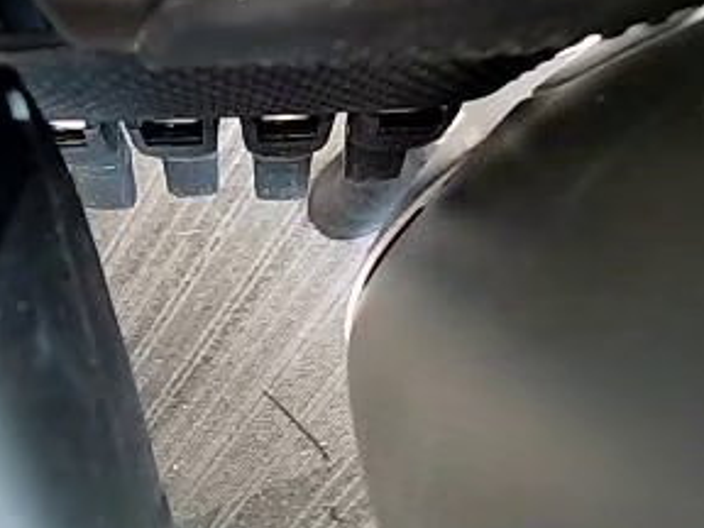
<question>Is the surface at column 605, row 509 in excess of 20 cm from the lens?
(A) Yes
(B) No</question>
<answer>B</answer>
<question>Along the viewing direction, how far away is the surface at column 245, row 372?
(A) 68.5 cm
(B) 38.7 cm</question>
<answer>A</answer>
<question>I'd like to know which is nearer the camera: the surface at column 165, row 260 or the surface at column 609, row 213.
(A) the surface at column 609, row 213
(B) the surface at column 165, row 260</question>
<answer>A</answer>
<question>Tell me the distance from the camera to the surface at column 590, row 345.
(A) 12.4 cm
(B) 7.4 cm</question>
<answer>A</answer>
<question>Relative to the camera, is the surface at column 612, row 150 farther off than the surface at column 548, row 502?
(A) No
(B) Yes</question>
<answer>B</answer>
